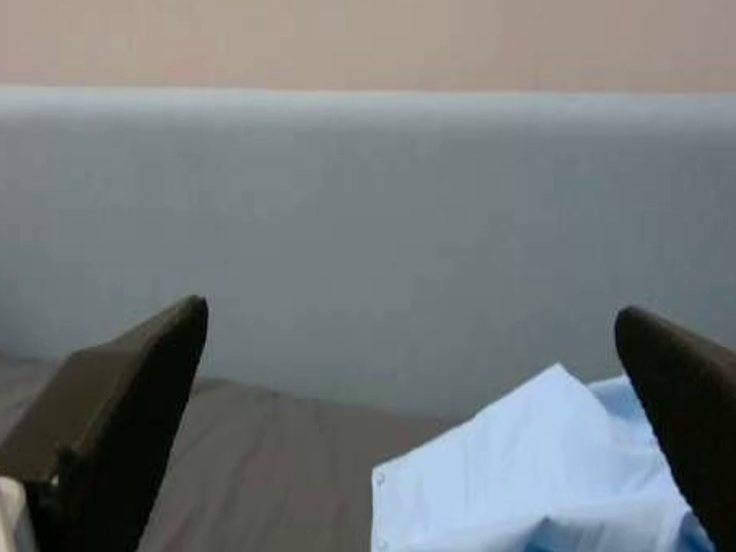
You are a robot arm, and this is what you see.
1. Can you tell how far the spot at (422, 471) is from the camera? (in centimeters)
Maybe 54.1 centimeters.
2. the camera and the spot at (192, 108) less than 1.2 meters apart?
yep
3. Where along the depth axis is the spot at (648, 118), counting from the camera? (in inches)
Looks like 28.8 inches.
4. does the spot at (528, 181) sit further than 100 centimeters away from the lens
nope
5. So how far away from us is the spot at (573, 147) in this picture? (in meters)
0.750 meters, roughly.
